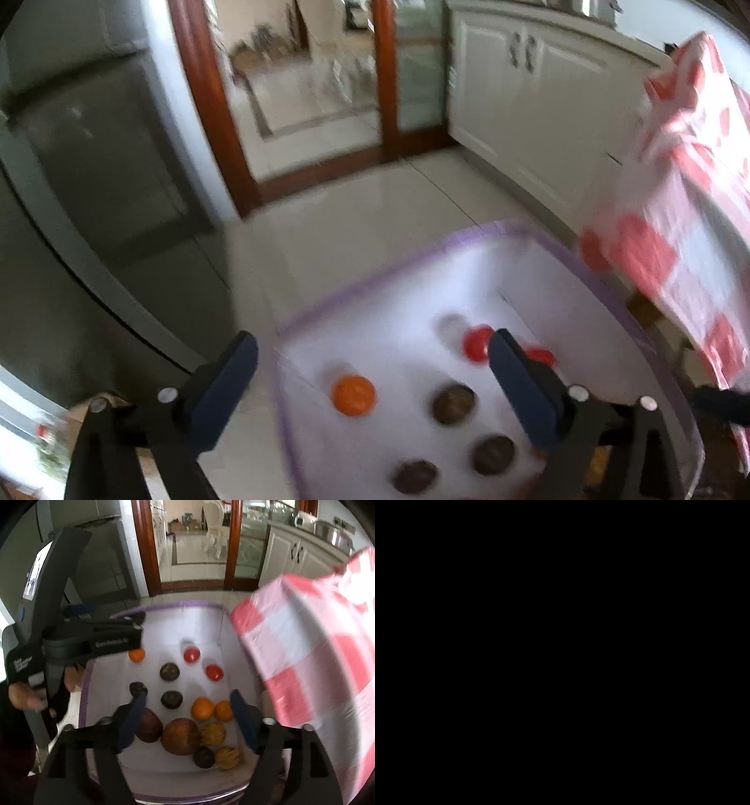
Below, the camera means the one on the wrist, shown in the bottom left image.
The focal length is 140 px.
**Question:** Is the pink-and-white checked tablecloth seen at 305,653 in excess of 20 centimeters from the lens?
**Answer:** no

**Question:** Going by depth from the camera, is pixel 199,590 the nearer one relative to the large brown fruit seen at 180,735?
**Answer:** no

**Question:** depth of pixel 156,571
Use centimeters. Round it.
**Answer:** ~114 centimeters

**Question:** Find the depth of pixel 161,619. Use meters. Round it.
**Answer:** ~0.30 meters

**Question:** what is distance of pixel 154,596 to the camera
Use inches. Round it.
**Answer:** ~50 inches

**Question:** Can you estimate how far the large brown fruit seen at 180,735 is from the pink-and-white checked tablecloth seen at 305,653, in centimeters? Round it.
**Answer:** ~20 centimeters

